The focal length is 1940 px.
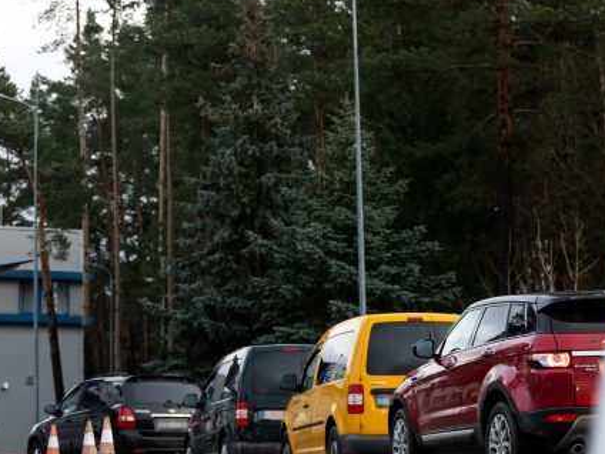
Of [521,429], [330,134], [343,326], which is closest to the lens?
[521,429]

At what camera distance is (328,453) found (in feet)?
74.2

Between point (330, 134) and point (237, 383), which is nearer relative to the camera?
point (237, 383)

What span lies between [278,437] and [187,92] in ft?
159

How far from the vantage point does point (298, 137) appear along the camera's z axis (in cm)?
5962

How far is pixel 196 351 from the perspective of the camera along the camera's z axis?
56922mm

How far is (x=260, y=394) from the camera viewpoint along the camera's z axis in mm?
26063

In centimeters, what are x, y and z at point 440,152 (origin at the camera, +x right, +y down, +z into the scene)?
(456, -248, 6421)

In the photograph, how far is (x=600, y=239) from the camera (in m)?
62.0

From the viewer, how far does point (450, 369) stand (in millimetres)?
18446

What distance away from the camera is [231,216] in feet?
189

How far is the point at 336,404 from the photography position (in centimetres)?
2220

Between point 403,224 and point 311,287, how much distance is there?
51.7 ft

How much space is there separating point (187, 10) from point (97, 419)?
40.7m

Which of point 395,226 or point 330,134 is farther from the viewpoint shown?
point 395,226

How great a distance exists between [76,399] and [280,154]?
24.1 metres

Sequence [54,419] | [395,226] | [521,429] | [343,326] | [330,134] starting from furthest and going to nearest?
[395,226] > [330,134] > [54,419] > [343,326] > [521,429]

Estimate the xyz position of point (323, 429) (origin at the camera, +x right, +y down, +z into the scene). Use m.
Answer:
(0.24, 2.39, 22.81)

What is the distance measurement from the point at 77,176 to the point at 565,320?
58047mm

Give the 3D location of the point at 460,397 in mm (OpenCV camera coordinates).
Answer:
(1481, 1601, 18142)

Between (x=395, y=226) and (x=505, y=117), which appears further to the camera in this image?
(x=395, y=226)

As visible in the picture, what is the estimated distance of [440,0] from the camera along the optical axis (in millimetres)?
53846

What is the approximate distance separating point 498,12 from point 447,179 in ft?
37.3
